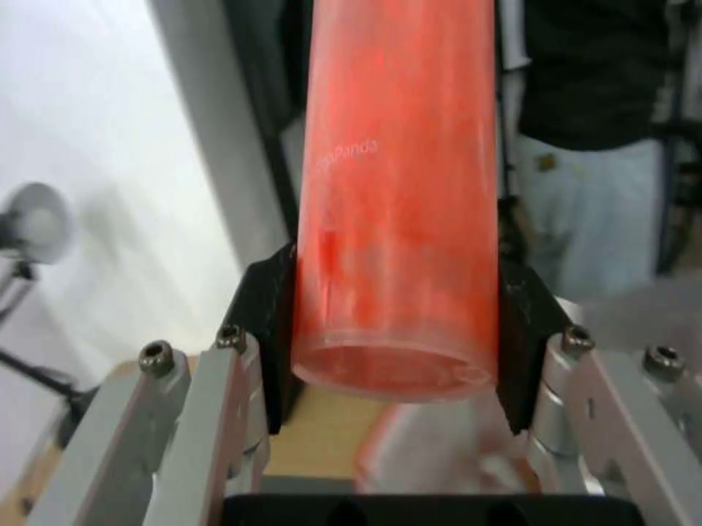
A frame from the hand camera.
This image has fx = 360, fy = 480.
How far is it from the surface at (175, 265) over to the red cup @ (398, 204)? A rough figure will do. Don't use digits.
eight hundred forty-five millimetres
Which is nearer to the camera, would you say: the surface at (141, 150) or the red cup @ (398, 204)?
the red cup @ (398, 204)
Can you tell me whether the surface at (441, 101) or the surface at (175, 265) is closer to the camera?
the surface at (441, 101)
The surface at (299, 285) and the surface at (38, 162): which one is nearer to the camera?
the surface at (299, 285)
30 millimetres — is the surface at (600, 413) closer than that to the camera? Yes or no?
no
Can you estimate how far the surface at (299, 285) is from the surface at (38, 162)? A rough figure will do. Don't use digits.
one thousand six millimetres
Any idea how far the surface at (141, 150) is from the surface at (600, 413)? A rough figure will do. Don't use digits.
eight hundred forty millimetres
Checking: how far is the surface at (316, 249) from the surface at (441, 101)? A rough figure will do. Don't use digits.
forty-six millimetres
